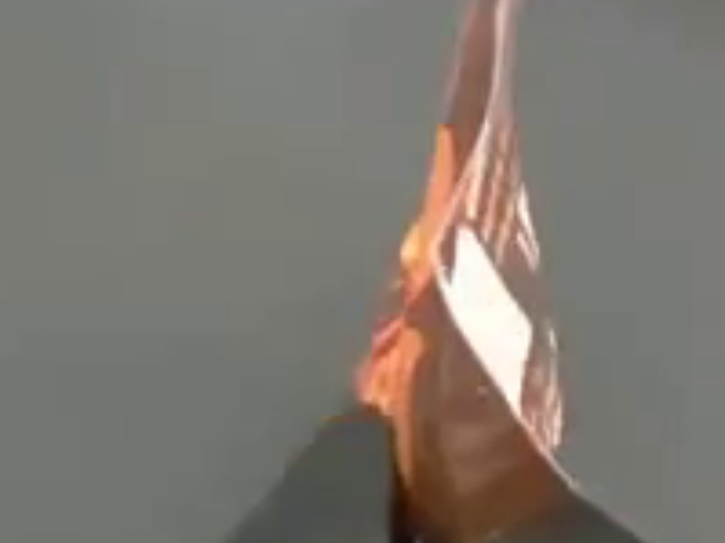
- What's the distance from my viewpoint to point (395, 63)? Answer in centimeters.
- 23.2 centimeters.
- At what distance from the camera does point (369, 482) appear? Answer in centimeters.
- 9.0 centimeters.
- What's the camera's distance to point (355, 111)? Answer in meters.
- 0.229 meters.
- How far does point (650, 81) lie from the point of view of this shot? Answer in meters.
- 0.231 meters.
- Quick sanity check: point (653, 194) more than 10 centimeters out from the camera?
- Yes.
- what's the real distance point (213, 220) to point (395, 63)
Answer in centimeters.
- 4.8 centimeters.
